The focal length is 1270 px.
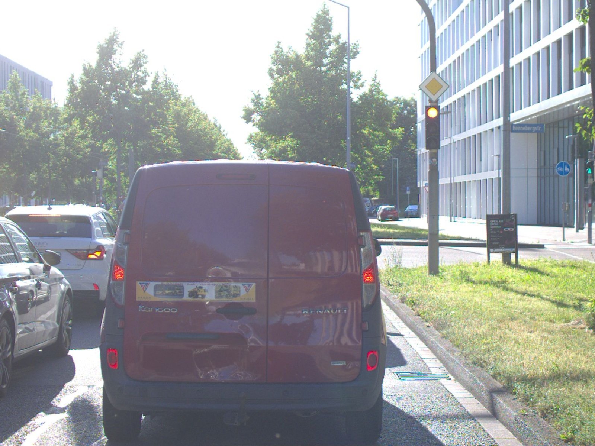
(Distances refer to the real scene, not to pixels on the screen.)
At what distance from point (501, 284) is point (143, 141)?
5157 cm

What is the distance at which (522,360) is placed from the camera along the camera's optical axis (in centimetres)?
1111

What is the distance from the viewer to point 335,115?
66.7 m

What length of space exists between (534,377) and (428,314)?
18.9 feet

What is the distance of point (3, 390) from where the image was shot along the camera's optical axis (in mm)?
9522

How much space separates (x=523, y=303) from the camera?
1728cm

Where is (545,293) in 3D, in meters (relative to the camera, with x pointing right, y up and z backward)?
(3.78, -1.06, -19.44)

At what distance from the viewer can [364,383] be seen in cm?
753

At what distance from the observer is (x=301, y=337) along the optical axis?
7.46 metres

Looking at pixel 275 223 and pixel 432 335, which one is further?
pixel 432 335

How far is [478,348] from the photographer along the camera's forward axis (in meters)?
12.2

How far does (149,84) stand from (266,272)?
61355mm

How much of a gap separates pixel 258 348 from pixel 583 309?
10.2m

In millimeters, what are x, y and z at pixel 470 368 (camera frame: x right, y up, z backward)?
(1524, -1273, -11202)

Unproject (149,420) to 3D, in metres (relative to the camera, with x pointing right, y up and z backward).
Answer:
(-0.94, -1.25, -8.12)

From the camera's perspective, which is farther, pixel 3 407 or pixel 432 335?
pixel 432 335

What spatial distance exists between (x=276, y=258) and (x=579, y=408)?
8.35 ft

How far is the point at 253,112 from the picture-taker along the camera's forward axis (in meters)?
70.0

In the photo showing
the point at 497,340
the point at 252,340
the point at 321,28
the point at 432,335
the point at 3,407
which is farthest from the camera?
the point at 321,28

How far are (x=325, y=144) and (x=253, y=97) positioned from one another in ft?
20.9

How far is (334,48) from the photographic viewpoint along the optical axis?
224 feet

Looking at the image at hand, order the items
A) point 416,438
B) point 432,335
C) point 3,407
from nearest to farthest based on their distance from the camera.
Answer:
point 416,438 < point 3,407 < point 432,335

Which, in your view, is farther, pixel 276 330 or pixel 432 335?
pixel 432 335
